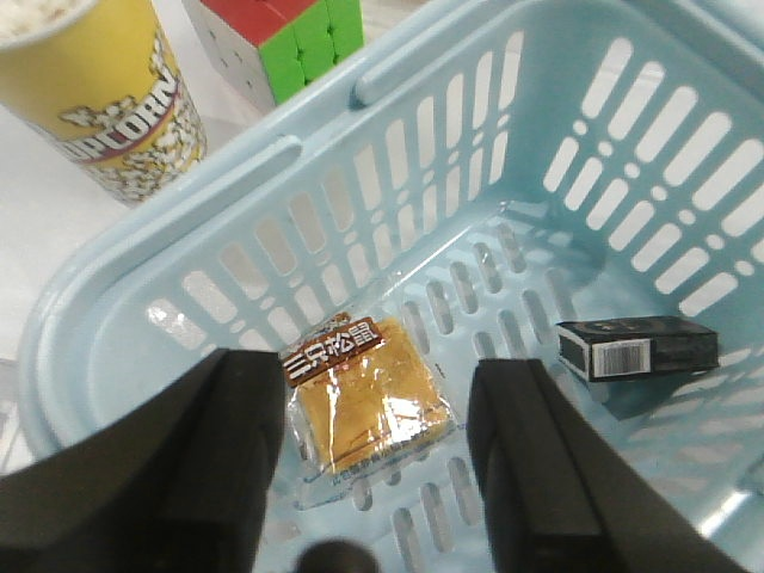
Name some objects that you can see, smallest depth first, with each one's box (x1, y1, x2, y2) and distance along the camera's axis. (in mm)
- yellow popcorn cup: [0, 0, 207, 205], 316 mm
- black small box: [557, 316, 719, 382], 320 mm
- rubik's cube: [183, 0, 363, 111], 380 mm
- light blue plastic basket: [21, 0, 764, 573], 396 mm

